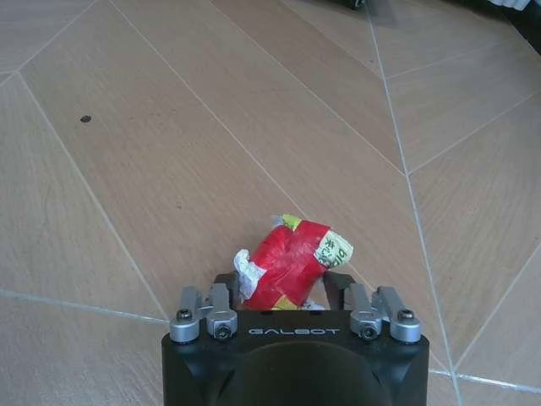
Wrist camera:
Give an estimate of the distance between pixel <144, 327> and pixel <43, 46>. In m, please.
Just about 0.32 m.

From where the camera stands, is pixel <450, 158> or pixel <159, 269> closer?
Pixel <159, 269> is closer to the camera.

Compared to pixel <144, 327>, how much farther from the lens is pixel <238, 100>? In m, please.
About 0.16 m.

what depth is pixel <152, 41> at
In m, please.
Around 0.40 m.

